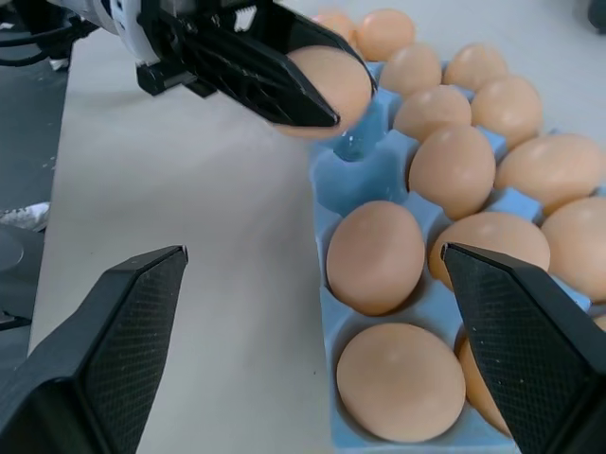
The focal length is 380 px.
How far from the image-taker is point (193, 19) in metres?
0.155

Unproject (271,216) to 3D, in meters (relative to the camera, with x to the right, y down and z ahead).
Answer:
(-0.016, -0.005, 0.220)

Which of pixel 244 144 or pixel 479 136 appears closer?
pixel 479 136

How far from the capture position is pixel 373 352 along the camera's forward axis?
0.129 meters

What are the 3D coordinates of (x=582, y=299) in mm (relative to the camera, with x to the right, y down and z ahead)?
(111, 29, 145)

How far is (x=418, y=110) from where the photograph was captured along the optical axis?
0.210 meters

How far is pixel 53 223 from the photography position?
227 millimetres

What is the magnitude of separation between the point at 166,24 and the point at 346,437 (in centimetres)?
17.2

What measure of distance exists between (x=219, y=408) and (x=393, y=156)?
5.78 inches

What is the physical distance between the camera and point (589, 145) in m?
0.177

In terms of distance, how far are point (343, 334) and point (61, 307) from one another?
0.148 metres

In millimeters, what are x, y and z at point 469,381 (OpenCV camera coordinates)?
(58, 54, 127)

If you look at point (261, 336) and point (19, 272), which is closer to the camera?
point (261, 336)

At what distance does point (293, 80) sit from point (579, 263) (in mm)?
138

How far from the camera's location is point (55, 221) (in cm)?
22.7

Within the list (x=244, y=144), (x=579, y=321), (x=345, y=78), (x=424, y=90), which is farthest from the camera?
(x=244, y=144)

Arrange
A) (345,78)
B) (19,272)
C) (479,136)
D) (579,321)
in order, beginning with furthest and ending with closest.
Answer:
1. (19,272)
2. (479,136)
3. (345,78)
4. (579,321)

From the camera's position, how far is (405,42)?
0.303 meters

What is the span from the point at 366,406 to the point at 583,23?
0.417 meters

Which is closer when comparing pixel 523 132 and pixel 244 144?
pixel 523 132

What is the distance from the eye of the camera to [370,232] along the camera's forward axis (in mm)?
150

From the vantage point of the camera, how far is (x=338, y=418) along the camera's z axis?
5.01 inches

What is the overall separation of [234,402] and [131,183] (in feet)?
0.518
